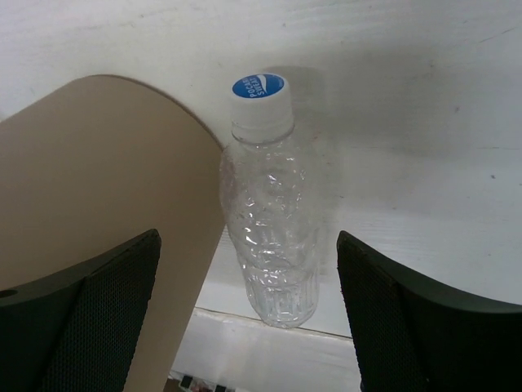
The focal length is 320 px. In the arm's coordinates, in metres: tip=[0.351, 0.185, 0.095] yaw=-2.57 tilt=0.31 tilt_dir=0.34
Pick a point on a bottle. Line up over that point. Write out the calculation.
Bottle: at (267, 191)
Spot straight below the gripper: (270, 185)
Gap right in the picture ≈ -0.002 m
Gap up in the picture ≈ -0.005 m
Picture right, in the arm's axes = (cos(yaw), sin(yaw)) = (cos(-2.57), sin(-2.57)) = (-0.841, -0.541)
Picture up, in the arm's axes = (-sin(yaw), cos(yaw)) = (0.541, -0.841)
Move = gap right × picture right + gap up × picture up = -0.002 × (-0.841, -0.541) + (-0.005) × (0.541, -0.841) = (-0.001, 0.005) m
New position = tip + move = (0.351, 0.185) + (-0.001, 0.005) = (0.350, 0.190) m
Length of the move = √((-0.001)² + 0.005²) = 0.005 m
Lined up before moving (within 0.02 m)? 0.005 < 0.02, so yes
